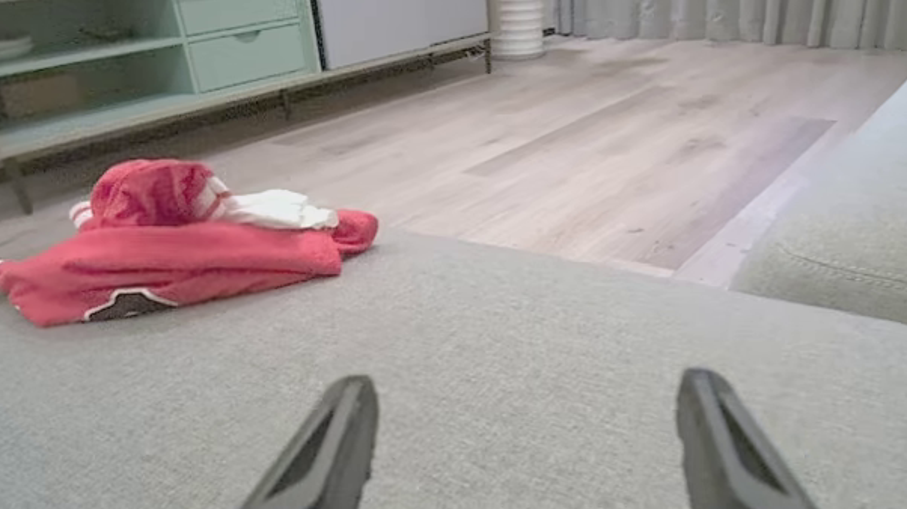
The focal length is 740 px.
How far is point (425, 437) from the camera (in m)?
0.299
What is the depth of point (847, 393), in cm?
31.5
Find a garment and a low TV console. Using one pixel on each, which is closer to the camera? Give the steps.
Garment: at (177, 244), depth: about 41.1 cm
Low TV console: at (163, 41), depth: about 200.6 cm
Depths: 41.1 < 200.6
Answer: garment
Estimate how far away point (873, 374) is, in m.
0.330
